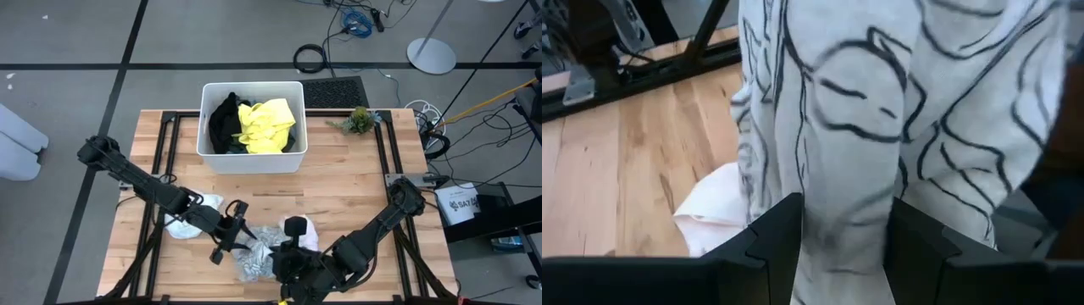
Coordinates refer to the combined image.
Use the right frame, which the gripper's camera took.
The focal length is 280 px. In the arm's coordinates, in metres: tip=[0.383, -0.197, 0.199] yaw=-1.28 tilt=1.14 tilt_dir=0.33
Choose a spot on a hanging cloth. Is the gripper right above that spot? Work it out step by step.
Hanging cloth: at (864, 101)
Going straight down, the gripper lands at: (840, 203)
Gap right in the picture: about 0.007 m
Gap up in the picture: about -0.001 m
Picture right, in the arm's axes = (cos(yaw), sin(yaw)) = (cos(-1.28), sin(-1.28)) = (0.287, -0.958)
Picture up, in the arm's axes = (-sin(yaw), cos(yaw)) = (0.958, 0.287)
Move = gap right * picture right + gap up * picture up = 0.007 * (0.287, -0.958) + (-0.001) * (0.958, 0.287) = (0.001, -0.007) m
Goal = tip + move = (0.383, -0.197) + (0.001, -0.007) = (0.384, -0.204) m
Length of the move = sqrt(0.001^2 + (-0.007)^2) = 0.007 m
Lined up (within 0.02 m)? 0.007 < 0.02, so yes
